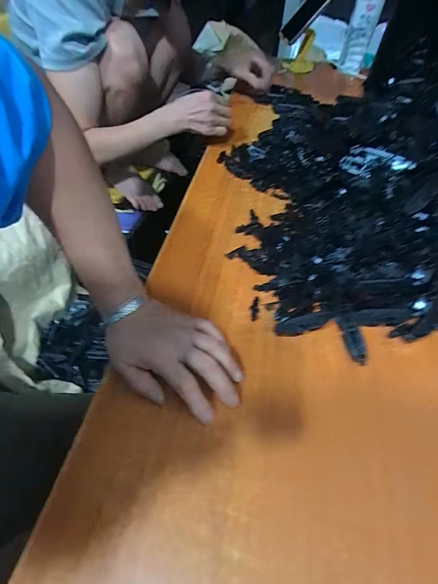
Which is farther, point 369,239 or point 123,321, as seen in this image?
point 369,239

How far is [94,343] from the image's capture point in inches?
35.47

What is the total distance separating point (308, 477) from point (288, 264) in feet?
0.80

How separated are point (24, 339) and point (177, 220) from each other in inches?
26.24

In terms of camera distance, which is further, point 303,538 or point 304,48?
point 304,48

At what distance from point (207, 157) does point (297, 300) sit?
36.8cm

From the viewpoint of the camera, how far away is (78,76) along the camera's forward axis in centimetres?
57.6

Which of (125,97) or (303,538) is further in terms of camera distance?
(125,97)

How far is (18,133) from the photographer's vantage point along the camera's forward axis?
0.23 m

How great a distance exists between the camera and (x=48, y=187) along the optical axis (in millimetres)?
259

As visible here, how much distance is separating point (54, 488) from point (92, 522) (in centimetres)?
4.6

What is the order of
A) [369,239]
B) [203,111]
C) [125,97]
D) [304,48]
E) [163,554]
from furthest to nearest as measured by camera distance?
[304,48], [125,97], [203,111], [369,239], [163,554]

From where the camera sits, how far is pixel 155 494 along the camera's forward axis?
27.8cm

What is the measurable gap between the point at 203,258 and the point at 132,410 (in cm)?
22.2

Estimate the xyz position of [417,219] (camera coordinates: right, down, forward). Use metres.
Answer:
(0.256, -0.094, 0.405)

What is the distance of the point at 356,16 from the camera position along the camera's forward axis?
0.81m

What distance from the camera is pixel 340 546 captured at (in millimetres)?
264

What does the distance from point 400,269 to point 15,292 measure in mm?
943

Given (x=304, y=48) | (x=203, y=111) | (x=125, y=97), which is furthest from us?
(x=304, y=48)

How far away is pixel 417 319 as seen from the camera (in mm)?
396

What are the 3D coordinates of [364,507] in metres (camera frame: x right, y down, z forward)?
(0.133, 0.198, 0.283)

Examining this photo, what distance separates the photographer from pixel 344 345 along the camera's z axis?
0.38 meters

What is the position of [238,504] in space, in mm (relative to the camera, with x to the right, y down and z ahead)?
(17, 190, 276)
